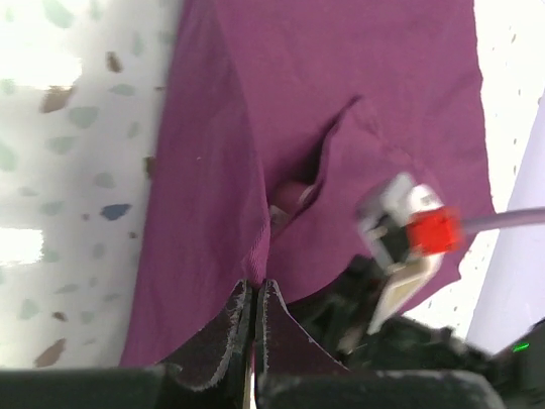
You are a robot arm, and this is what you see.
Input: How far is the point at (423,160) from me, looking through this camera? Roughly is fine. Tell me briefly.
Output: Looks like 50 cm.
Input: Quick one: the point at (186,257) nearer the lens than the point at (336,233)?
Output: Yes.
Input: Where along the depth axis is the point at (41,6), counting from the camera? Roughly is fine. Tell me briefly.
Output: Somewhere near 21 cm.
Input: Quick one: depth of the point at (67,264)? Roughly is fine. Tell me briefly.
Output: About 25 cm.
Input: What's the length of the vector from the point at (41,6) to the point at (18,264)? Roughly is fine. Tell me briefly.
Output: Estimated: 14 cm.
